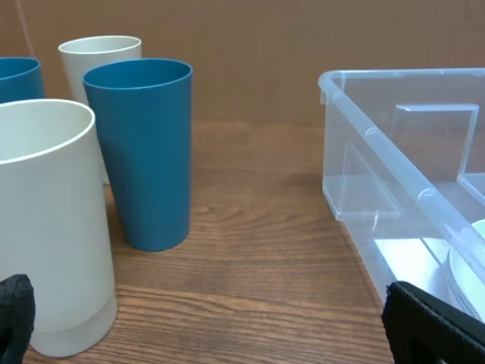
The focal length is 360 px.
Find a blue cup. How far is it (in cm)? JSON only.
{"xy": [139, 88], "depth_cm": 25.5}
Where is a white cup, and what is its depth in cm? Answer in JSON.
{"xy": [41, 139], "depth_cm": 24.6}
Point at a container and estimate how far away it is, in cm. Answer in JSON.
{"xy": [444, 138], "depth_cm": 40.8}
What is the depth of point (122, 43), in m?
0.415
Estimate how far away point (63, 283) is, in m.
0.217
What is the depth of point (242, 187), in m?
0.443
